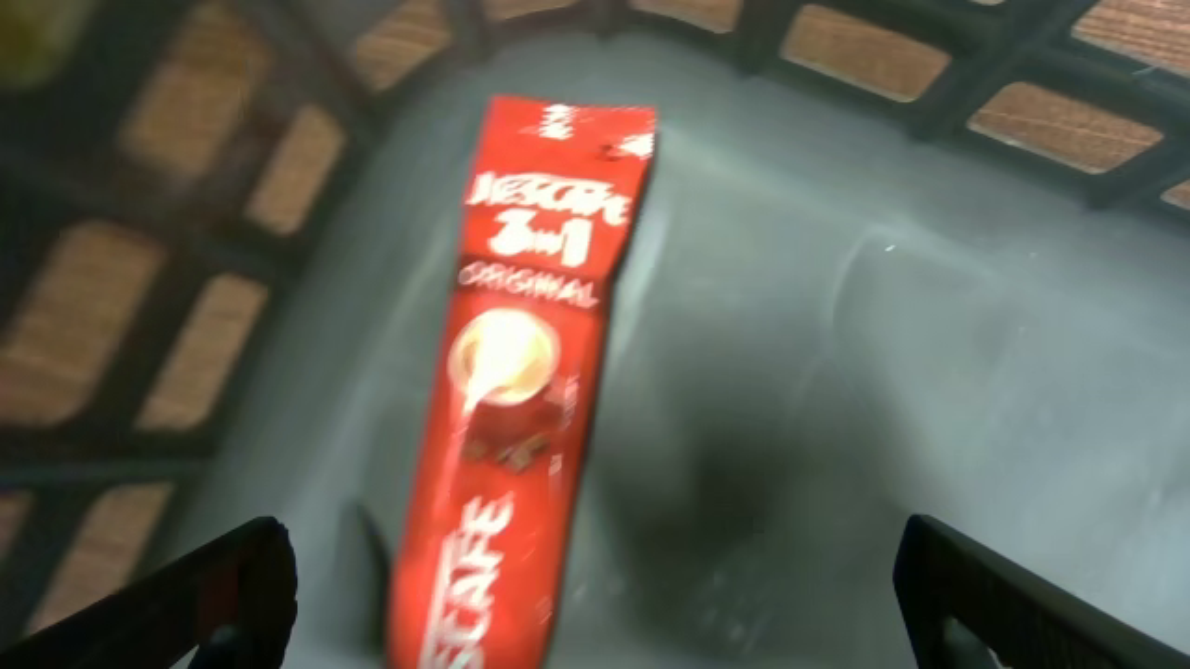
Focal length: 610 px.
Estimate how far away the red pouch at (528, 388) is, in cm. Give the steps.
Actual span: about 3.0 cm
Endpoints: (437, 369), (592, 402)
Span in the image = sqrt((592 - 437)^2 + (402 - 369)^2) = 158 px
Distance = focal length * actual span / span in the image = 610 * 3.0 / 158 = 11.6 cm
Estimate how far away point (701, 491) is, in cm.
11.9
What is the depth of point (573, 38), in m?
0.117
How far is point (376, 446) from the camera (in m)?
0.119
